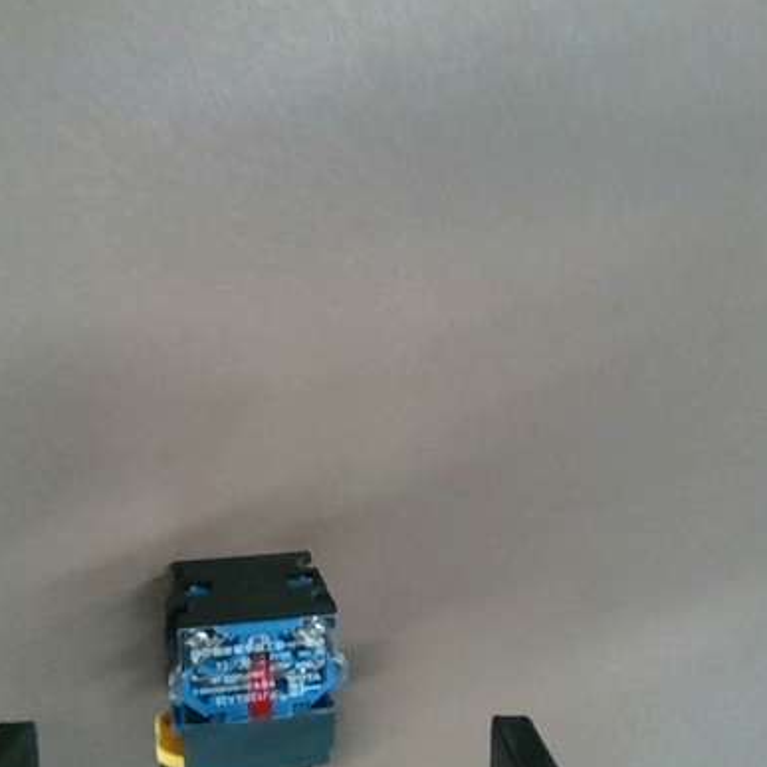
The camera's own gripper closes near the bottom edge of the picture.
Input: how far is the hand from the green-capped button at (x=252, y=704) at the finger tips
Round it.
Output: 1 centimeter
